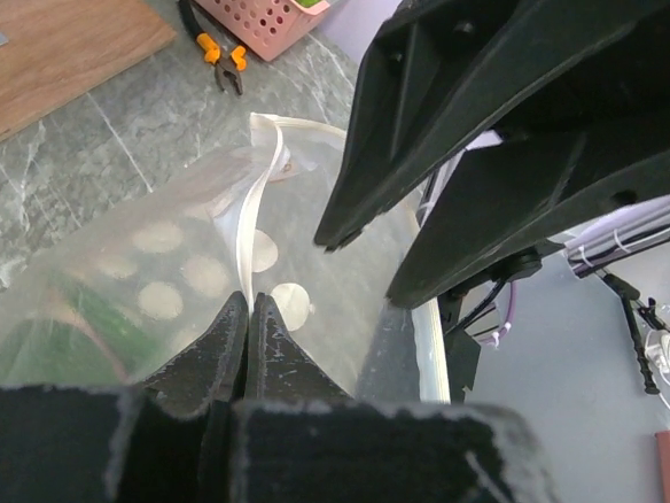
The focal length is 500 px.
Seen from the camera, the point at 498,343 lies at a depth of 62.2 centimeters.
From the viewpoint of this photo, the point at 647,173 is 15.6 centimeters away.
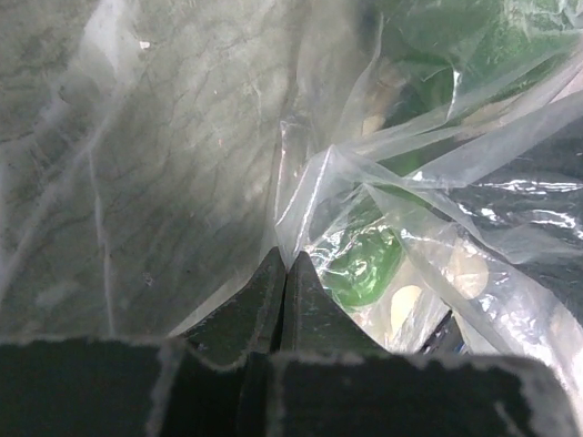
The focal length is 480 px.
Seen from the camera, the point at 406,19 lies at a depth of 16.9 centimeters.
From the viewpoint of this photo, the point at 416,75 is 17.4 centimeters away.
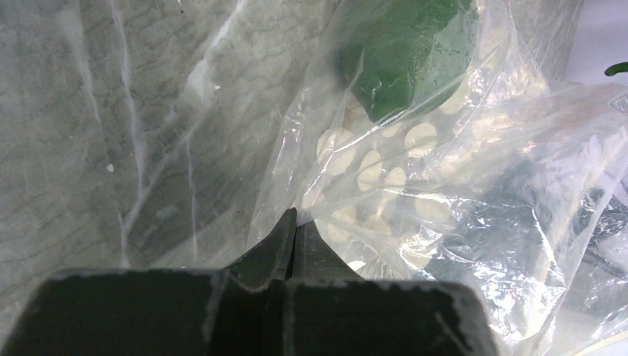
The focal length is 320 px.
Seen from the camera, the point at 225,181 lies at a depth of 15.2 centimeters.
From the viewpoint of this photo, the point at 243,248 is 17.3 centimeters away.
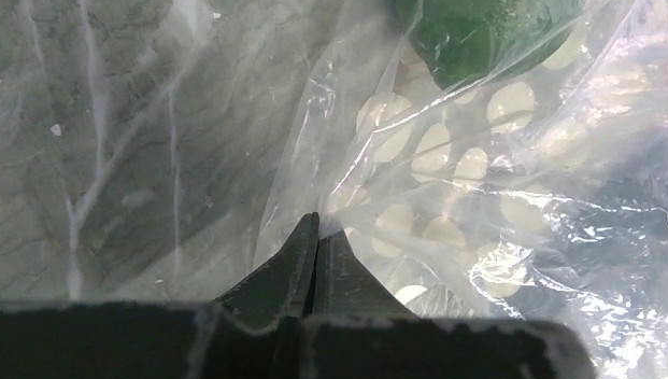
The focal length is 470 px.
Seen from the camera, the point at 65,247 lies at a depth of 12.6 centimeters.
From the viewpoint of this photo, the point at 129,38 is 11.8 centimeters away.
